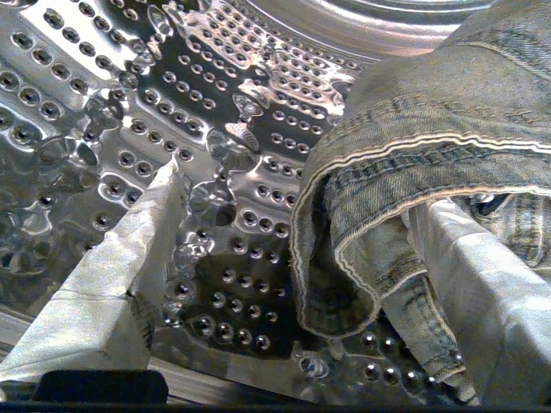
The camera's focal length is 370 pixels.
Is the spot at pixel (x=305, y=19) further back in the scene than the denim garment @ (x=470, y=115)? Yes or no?
Answer: yes
What's the camera's distance to the spot at pixel (x=528, y=50)?
Answer: approx. 16.9 centimetres
How far does the spot at pixel (x=508, y=217) lie from the point of view of this shot?
Answer: approx. 18.0 centimetres
Given 30 centimetres, is the spot at pixel (x=418, y=333) nearer the camera than that? Yes or no?
Answer: yes
between the spot at pixel (x=475, y=112) and the spot at pixel (x=112, y=214) which is further from camera
Answer: the spot at pixel (x=112, y=214)
Estimate the distance that separates the spot at pixel (x=531, y=29) and the denim garment @ (x=470, y=115).
Answer: approx. 7.5 centimetres
From where this photo was taken, how far away is the spot at pixel (x=531, y=29)?
Answer: approx. 17.1 centimetres
